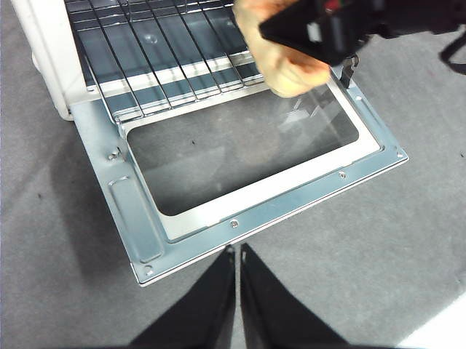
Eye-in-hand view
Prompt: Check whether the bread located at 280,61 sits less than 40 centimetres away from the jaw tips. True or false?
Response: True.

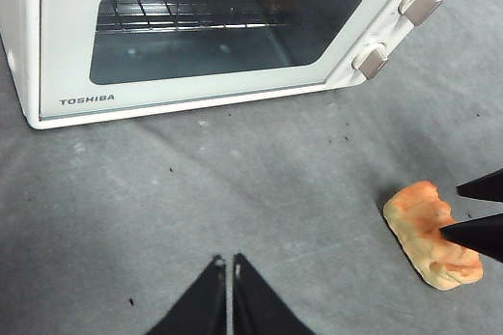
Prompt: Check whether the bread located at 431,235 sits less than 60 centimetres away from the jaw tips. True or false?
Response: True.

